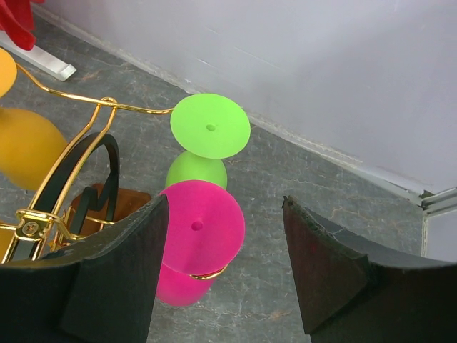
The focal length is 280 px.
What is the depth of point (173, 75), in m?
0.58
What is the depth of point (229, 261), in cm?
20.3
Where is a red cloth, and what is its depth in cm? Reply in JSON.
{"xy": [16, 18], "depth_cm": 42.5}
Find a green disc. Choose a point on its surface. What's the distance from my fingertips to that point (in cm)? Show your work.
Where the fingertips would meet: pixel (224, 203), depth ≈ 14.9 cm
Green disc: pixel (210, 125), depth ≈ 26.5 cm
Ahead = object depth - fingertip depth = 26.5 - 14.9 = 11.6 cm
Right of the fingertips ≈ -1.5 cm
Down from the fingertips ≈ -6.1 cm
Distance = sqrt(ahead^2 + right^2 + down^2) = sqrt(11.6^2 + (-1.5)^2 + (-6.1)^2) = 13.2 cm
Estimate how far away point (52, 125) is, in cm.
33.9
